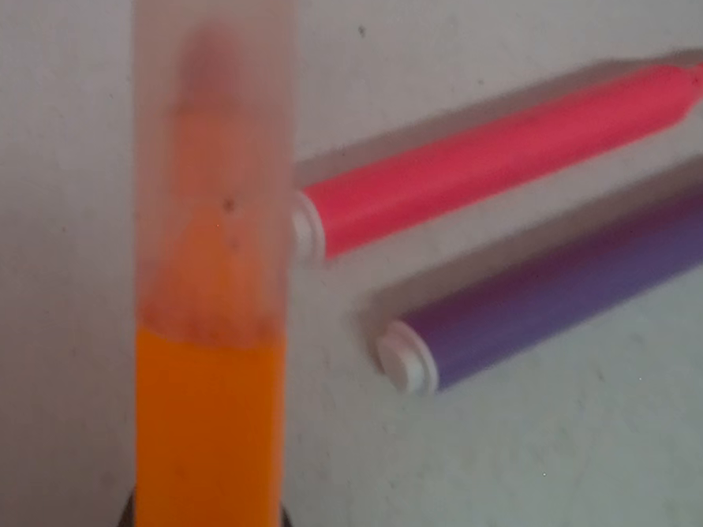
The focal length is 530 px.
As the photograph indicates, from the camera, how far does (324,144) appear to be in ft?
0.419

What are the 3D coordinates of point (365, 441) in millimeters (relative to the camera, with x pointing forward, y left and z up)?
(123, -1, -35)

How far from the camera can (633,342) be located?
0.145 meters

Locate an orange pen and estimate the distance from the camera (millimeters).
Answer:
(207, 459), 51 millimeters

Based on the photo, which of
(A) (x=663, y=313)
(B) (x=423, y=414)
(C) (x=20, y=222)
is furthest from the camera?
(A) (x=663, y=313)

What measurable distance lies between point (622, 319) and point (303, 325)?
0.074 metres

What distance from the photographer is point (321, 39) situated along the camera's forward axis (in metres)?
0.131

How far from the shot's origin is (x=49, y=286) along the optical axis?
0.104 meters

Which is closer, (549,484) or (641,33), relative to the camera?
(549,484)

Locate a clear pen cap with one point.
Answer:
(211, 67)

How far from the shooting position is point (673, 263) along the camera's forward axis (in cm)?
13.8

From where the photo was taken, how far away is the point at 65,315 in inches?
4.10

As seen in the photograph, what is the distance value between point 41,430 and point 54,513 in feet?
0.050

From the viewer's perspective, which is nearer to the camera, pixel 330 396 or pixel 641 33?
pixel 330 396

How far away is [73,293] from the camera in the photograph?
0.345ft

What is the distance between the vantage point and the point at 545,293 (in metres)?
0.126

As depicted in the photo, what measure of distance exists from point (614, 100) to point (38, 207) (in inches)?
5.18

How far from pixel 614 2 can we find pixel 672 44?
0.057ft

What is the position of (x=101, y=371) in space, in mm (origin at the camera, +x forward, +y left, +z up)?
(106, 53, -22)
